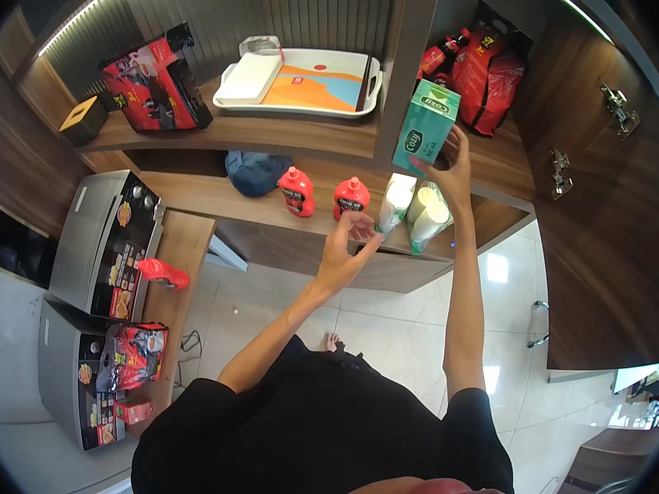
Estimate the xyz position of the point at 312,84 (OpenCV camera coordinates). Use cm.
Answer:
(-3.6, -38.1, 50.4)

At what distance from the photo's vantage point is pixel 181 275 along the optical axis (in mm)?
718

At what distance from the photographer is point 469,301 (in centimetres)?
35.8

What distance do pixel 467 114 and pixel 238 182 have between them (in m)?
0.711

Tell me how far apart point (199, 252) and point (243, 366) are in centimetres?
60.6

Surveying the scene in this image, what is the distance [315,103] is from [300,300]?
40.0 cm

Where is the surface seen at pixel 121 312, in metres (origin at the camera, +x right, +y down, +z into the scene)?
(-0.681, 0.217, 0.600)

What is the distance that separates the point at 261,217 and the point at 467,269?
71.0 cm

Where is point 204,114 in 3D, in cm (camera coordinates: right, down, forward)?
(-26.9, -28.8, 44.3)

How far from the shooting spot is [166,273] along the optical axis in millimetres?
661

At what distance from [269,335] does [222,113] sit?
46.6 cm

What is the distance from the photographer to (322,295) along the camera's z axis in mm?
387

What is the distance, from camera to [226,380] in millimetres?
345

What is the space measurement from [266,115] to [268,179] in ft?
1.267

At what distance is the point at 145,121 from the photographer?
1.430 feet

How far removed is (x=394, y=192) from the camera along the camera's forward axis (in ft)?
2.193

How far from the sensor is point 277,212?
2.959ft

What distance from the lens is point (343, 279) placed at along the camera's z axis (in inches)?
15.17
